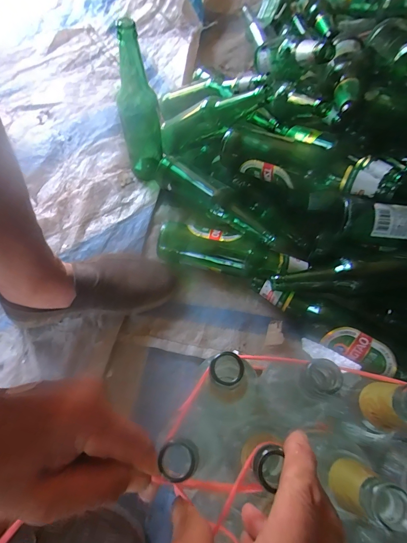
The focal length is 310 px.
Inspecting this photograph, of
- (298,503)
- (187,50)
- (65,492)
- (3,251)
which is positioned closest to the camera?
(298,503)

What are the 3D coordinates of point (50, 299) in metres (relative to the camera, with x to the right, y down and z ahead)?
(-0.216, 0.040, 0.443)

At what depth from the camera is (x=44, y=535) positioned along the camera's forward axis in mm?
349

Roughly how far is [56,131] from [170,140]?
26.7 cm

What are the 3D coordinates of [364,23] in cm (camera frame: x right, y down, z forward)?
(37.8, -58.1, 73.5)

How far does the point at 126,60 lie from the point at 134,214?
242 mm

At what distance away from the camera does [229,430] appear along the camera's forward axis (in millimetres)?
316

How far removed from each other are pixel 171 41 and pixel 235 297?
68.2 centimetres

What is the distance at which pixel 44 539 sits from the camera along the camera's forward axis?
349mm

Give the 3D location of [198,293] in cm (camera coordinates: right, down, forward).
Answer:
(-0.8, 3.7, 52.9)

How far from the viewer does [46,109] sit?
0.726 meters

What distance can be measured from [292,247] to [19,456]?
45.4 centimetres

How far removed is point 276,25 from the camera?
773 millimetres

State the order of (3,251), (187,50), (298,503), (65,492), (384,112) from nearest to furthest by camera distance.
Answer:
(298,503), (65,492), (3,251), (384,112), (187,50)

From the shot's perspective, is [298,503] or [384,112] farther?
[384,112]

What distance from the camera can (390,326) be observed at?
1.372 ft

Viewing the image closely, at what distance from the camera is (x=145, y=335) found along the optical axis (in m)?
0.506

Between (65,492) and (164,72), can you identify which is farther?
(164,72)

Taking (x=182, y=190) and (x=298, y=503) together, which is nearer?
(x=298, y=503)

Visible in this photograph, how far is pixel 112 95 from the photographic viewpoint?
750 millimetres

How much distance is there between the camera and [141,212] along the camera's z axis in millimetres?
595

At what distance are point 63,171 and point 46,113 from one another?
0.618ft

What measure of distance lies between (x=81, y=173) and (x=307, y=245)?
0.462 m
